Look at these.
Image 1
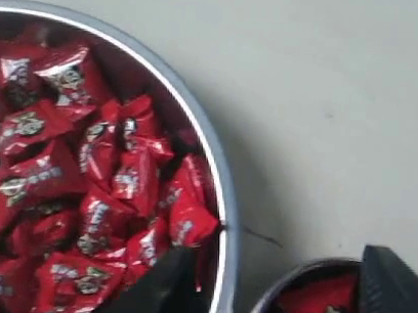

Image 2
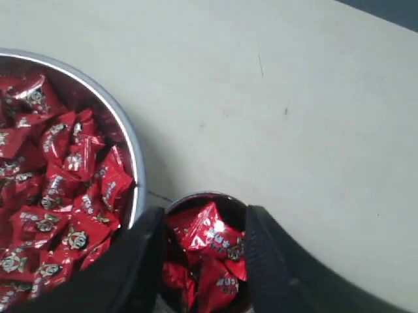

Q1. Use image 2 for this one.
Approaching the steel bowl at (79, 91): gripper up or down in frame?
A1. up

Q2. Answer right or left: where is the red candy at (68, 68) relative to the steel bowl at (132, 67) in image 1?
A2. left

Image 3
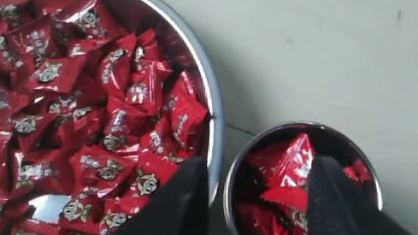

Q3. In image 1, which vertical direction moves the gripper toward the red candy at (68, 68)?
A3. up

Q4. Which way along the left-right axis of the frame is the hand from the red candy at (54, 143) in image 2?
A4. right

